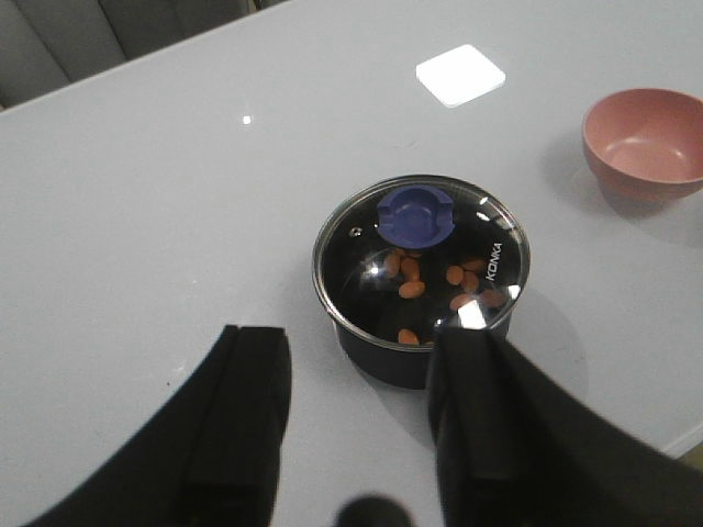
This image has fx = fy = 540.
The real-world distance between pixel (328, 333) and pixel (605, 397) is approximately two hundred thirty-eight millimetres.
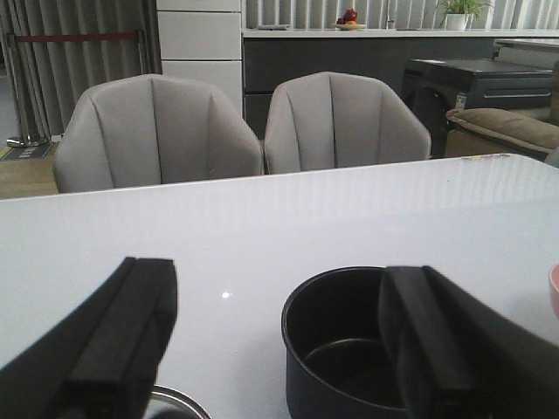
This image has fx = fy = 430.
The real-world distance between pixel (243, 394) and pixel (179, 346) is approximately ninety-two millimetres.
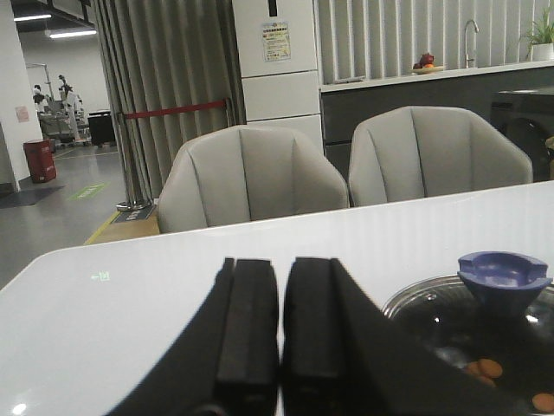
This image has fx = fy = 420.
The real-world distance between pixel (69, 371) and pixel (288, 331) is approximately four hundred sixty-eight millimetres.
